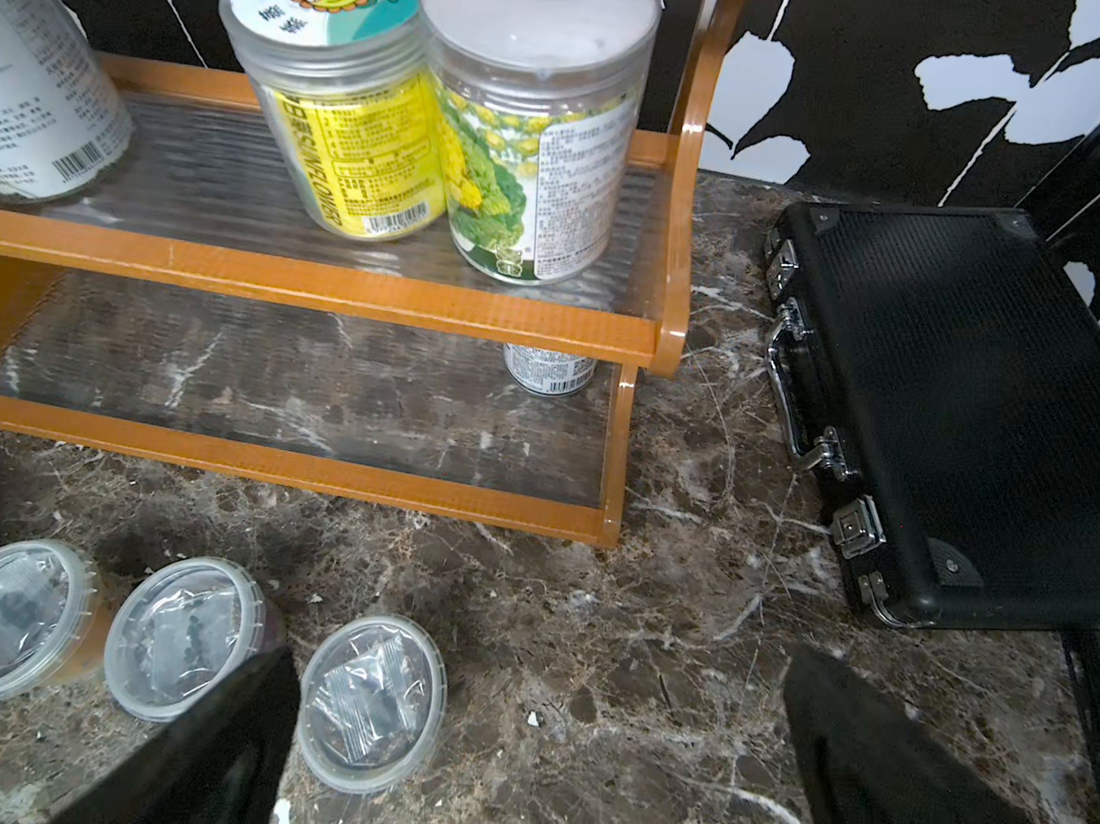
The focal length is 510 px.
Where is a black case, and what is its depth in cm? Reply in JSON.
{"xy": [1013, 507], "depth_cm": 29.8}
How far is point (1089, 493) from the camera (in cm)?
30.4
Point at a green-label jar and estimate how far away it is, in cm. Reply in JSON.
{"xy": [538, 5], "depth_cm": 17.3}
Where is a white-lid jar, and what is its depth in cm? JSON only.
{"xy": [316, 8], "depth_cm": 19.1}
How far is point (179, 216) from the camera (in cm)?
25.6
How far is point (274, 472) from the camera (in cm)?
33.0
